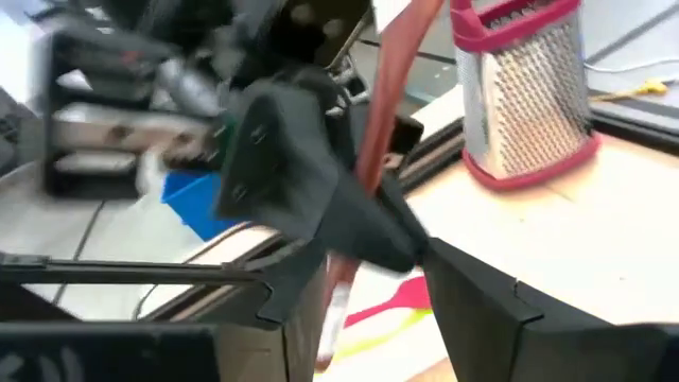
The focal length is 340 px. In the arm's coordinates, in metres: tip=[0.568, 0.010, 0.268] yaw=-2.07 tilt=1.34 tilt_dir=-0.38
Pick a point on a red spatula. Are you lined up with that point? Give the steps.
Red spatula: pixel (411, 296)
Going straight down, the gripper lands at: (381, 263)
Error right in the picture: about -0.040 m (measured parallel to the ground, though from here the point appears right of the landing spot)
Error up in the picture: about 0.142 m (measured parallel to the ground, though from here the point appears below the landing spot)
Picture right, in the arm's axes = (cos(yaw), sin(yaw)) = (cos(-2.07), sin(-2.07)) = (-0.479, -0.878)
Picture up, in the arm's axes = (-sin(yaw), cos(yaw)) = (0.878, -0.479)
Move = error right * picture right + error up * picture up = -0.040 * (-0.479, -0.878) + 0.142 * (0.878, -0.479) = (0.144, -0.033) m
Goal = tip + move = (0.568, 0.010) + (0.144, -0.033) = (0.712, -0.023) m
Distance to move = sqrt(0.144^2 + (-0.033)^2) = 0.148 m
Lined up (within 0.02 m)? 0.148 >= 0.02, so no
